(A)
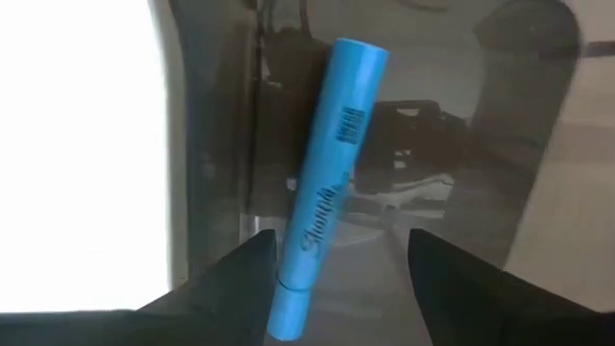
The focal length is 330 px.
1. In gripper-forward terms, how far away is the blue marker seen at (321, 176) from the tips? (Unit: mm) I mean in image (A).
Looking down the gripper's axis, the fingertips are behind the blue marker seen at (321, 176) by 10 mm.
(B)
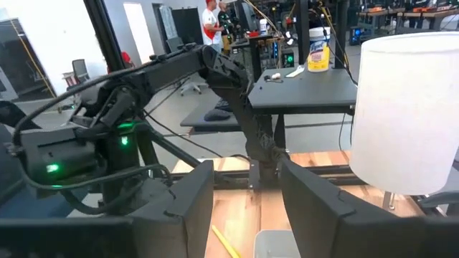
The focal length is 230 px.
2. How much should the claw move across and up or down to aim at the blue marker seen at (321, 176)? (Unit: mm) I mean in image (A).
You point straight at the blue marker seen at (321, 176) after moving 8 mm left and 20 mm up.
